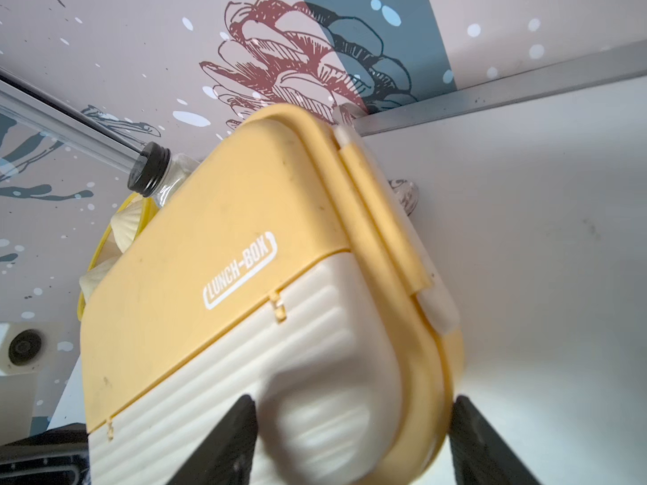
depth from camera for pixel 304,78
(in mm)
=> about 297 millimetres
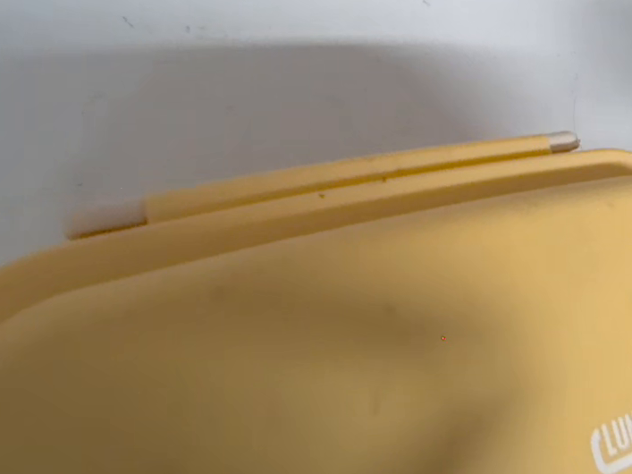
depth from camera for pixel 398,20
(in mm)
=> about 236 millimetres
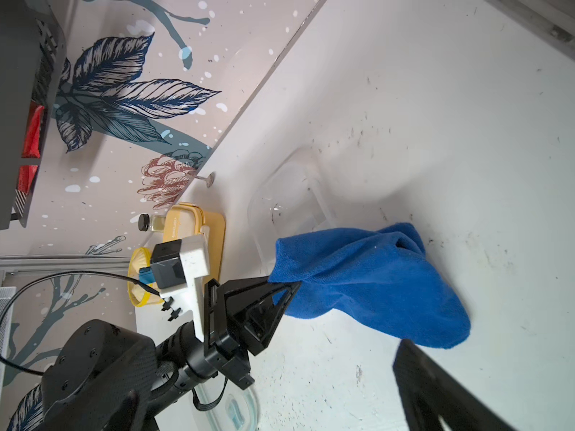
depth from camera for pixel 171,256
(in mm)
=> about 208 millimetres
